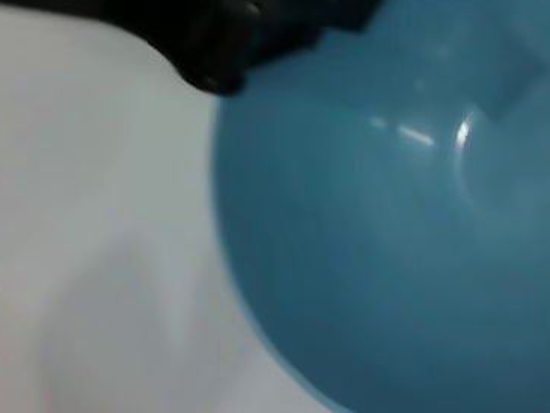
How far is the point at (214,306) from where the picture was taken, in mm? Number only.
397

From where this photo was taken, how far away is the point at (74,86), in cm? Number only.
52.1

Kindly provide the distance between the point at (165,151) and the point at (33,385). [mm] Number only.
126

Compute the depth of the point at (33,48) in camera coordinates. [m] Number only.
0.562

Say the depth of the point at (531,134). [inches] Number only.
11.6

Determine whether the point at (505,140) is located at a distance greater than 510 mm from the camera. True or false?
false

